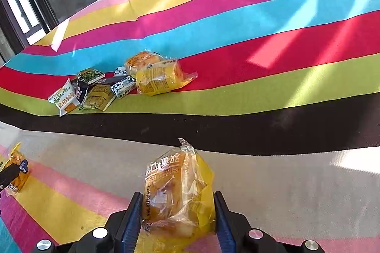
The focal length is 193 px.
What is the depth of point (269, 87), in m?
0.16
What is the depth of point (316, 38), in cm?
13.6
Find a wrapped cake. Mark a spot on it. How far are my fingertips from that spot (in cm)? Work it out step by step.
Where the fingertips would meet: pixel (178, 203), depth ≈ 12.9 cm
Wrapped cake: pixel (178, 192), depth ≈ 9.7 cm
Forward = object depth - fingertip depth = 9.7 - 12.9 = -3.2 cm
Right of the fingertips ≈ -0.1 cm
Down from the fingertips ≈ -1.5 cm
Total distance = √(forward² + right² + down²) = √((-3.2)² + (-0.1)² + (-1.5)²) = 3.5 cm
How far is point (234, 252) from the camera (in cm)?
6.8
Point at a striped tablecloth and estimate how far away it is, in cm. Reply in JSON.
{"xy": [300, 192], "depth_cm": 10.9}
